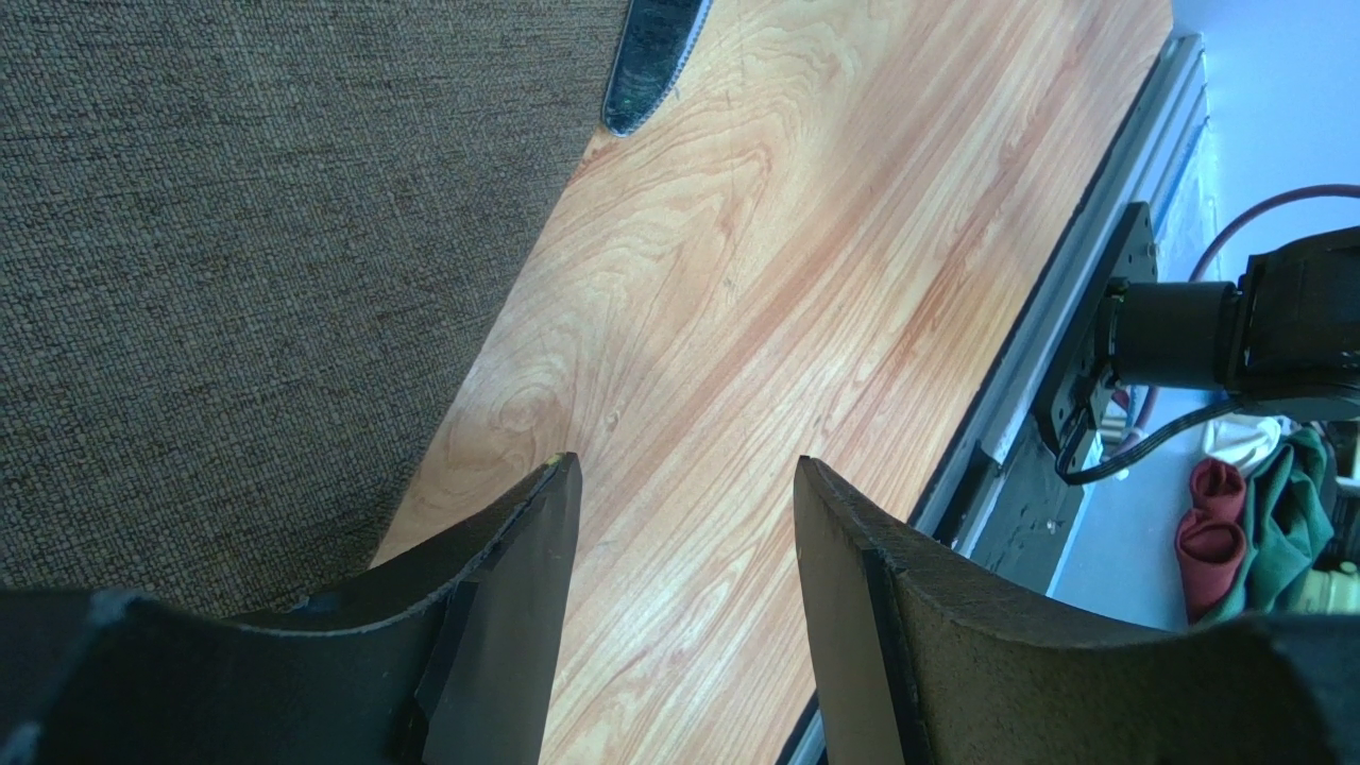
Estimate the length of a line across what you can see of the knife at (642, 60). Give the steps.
Real span ~ 1.7 cm
Edge pixels: (617, 52), (679, 73)
Span in pixels = sqrt((679 - 617)**2 + (73 - 52)**2) = 65 px
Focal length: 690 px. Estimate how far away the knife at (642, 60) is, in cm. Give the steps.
Depth = focal length * real span / span in pixels = 690 * 1.7 / 65 = 18.0 cm
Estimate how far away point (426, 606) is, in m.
0.071
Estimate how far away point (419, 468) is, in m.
0.148
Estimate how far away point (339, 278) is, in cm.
13.0
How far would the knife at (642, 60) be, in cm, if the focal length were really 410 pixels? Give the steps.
Depth = focal length * real span / span in pixels = 410 * 1.7 / 65 = 10.7 cm
